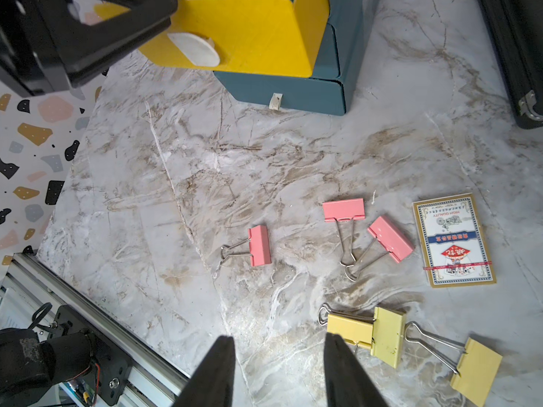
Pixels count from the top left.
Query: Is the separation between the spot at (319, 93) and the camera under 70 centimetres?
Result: yes
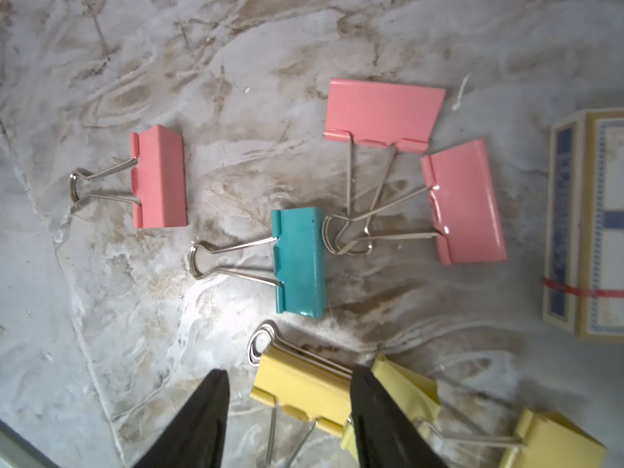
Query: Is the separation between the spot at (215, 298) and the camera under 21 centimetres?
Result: yes
